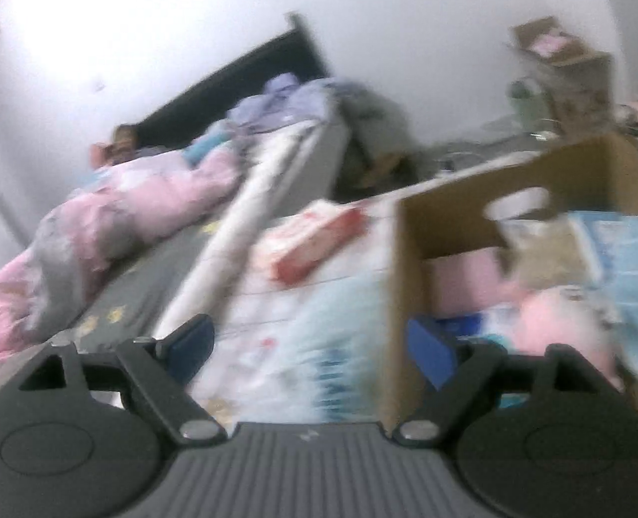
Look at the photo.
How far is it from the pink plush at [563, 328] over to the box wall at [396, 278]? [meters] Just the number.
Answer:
0.150
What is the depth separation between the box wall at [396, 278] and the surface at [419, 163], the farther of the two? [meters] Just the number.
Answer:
1.517
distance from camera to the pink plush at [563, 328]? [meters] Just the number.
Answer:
0.239
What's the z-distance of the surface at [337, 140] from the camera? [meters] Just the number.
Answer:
1.627
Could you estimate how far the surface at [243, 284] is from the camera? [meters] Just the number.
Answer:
0.687
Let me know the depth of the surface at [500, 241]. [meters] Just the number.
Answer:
0.429
